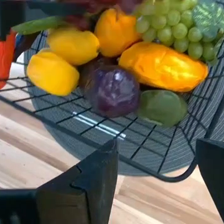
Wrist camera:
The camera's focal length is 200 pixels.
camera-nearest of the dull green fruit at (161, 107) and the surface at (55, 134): dull green fruit at (161, 107)
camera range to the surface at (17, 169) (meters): 0.40
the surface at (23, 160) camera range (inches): 16
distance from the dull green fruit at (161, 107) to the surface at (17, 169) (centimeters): 30
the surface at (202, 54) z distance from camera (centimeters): 24
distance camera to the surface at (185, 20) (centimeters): 22
